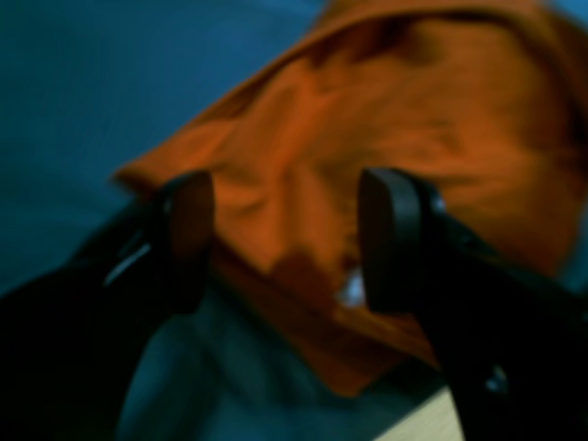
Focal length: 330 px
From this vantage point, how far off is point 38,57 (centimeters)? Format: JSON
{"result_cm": 15.9}

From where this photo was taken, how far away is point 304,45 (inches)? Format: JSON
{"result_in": 6.9}

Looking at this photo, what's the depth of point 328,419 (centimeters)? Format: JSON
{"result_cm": 17.3}

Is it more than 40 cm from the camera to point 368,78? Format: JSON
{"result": false}

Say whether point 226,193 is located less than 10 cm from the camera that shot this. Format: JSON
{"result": false}

